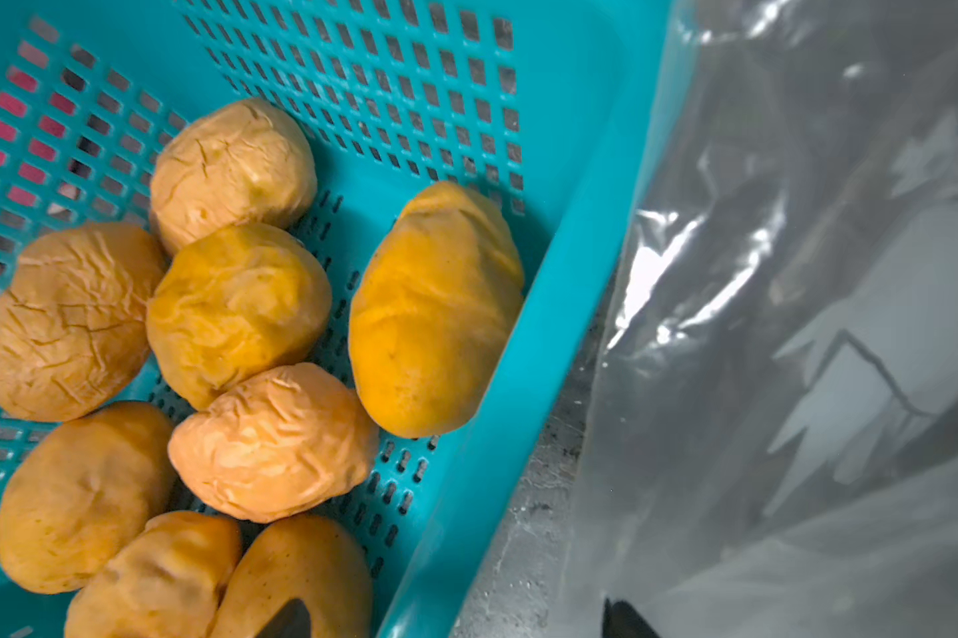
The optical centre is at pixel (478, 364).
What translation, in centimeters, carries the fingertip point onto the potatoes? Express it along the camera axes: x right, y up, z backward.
(-8.8, 7.0, -7.9)
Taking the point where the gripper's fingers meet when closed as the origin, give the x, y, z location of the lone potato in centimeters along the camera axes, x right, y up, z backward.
(-1.0, 6.6, -4.7)
